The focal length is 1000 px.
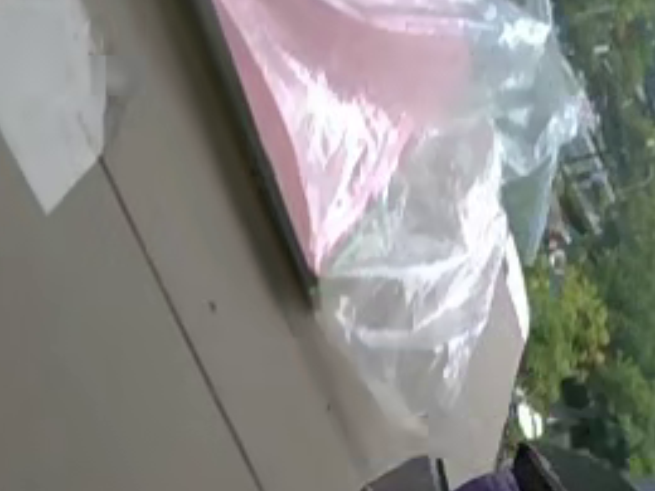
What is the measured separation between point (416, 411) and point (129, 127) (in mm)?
183

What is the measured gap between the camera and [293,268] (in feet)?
1.280

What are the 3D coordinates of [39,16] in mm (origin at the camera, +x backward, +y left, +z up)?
(-282, 77, 61)

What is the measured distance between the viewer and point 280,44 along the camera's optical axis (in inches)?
15.36

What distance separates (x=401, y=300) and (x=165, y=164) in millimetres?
143

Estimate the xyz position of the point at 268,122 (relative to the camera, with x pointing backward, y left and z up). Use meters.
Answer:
(-0.378, 0.021, 0.044)

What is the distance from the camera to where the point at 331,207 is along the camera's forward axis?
0.403 m

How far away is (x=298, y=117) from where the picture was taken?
1.288 ft

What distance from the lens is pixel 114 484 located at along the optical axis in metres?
0.259

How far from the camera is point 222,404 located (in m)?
0.318

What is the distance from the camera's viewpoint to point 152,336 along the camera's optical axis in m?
0.294

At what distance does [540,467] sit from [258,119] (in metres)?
0.302

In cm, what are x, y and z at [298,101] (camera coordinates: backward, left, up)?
(-39.4, 1.1, 5.4)

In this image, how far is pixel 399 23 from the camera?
1.538 feet

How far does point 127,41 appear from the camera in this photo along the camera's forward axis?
12.66 inches
